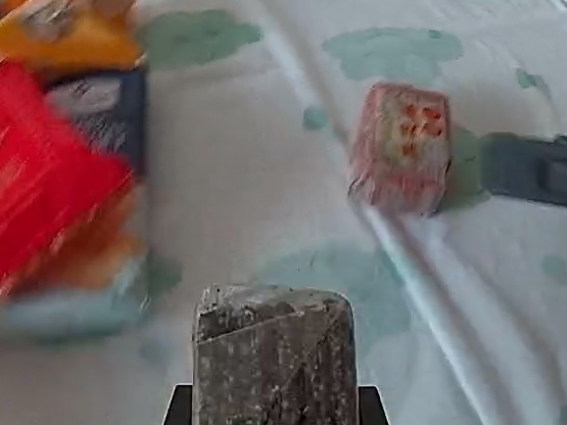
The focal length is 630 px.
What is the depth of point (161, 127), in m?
0.249
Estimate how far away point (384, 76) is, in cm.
27.3
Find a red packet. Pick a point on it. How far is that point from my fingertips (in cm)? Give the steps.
Where the fingertips would meet: at (277, 410), depth ≈ 13.1 cm
Red packet: at (404, 135), depth ≈ 22.2 cm
Forward = object depth − fingertip depth = 22.2 − 13.1 = 9.1 cm
Right of the fingertips ≈ 4.5 cm
Down from the fingertips ≈ -7.5 cm
Straight-line distance = √(forward² + right² + down²) = √(9.1² + 4.5² + (-7.5)²) = 12.6 cm
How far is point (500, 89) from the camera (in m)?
0.276
